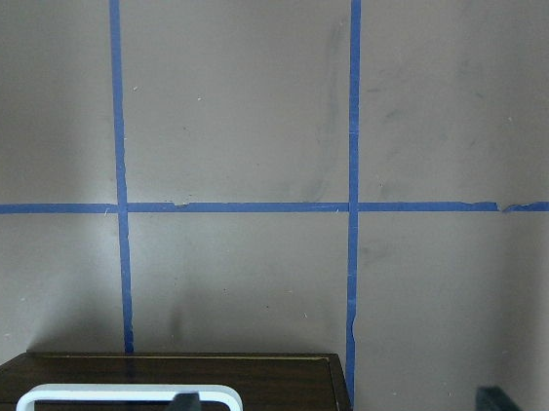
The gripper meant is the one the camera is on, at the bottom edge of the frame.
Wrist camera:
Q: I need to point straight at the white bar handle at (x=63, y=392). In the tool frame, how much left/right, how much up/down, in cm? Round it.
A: left 19, down 8
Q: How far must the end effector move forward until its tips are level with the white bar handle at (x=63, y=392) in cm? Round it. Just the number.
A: 18
